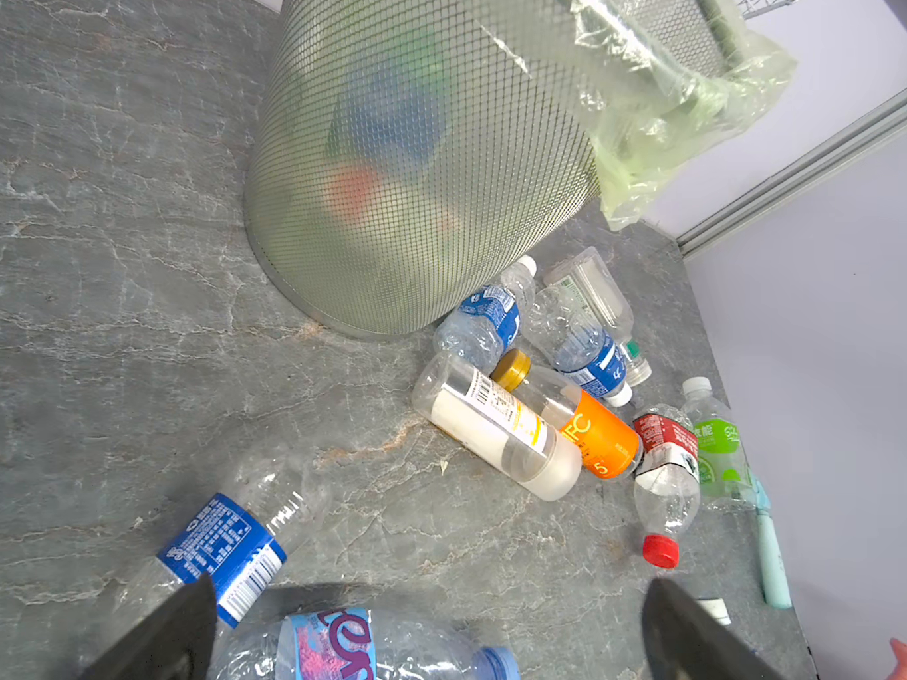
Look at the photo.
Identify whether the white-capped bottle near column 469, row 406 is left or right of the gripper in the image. Right
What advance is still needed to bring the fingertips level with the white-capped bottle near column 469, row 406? 24.6 cm
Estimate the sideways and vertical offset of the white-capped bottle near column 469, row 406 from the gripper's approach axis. 4.6 cm to the right, 11.1 cm down
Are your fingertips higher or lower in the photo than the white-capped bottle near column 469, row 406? Lower
